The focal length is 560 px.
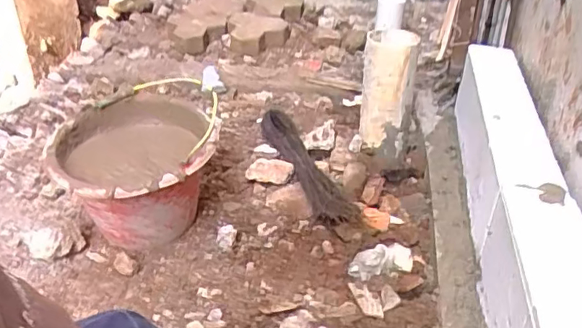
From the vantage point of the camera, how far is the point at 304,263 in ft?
3.462

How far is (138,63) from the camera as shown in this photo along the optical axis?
193.5 cm

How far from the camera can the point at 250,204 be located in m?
1.192

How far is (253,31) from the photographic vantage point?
1.971 meters

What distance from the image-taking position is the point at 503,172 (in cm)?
90.5

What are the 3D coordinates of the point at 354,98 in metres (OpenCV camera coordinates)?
(0.187, -0.191, 1.637)

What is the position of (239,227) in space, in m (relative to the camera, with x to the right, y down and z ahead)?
(-0.103, 0.127, 1.123)

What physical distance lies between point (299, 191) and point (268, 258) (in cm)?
20.8

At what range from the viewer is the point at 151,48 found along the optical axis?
6.609ft

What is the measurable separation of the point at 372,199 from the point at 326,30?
3.354 feet

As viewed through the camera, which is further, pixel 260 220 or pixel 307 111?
pixel 307 111

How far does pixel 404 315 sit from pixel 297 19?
55.04 inches

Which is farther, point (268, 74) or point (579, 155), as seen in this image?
point (268, 74)

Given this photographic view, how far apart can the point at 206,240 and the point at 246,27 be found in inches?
42.25

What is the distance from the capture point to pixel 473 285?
3.074ft

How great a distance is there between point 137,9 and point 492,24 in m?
1.412

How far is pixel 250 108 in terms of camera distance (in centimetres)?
159.6

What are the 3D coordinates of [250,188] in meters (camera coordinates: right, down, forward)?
(-0.088, 0.053, 1.237)

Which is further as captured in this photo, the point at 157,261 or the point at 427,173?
the point at 427,173

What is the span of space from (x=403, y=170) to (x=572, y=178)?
18.70 inches

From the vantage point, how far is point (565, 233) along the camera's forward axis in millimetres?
771

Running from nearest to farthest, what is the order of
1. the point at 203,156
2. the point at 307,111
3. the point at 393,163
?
the point at 203,156
the point at 393,163
the point at 307,111

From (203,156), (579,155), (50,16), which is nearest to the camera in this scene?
(579,155)
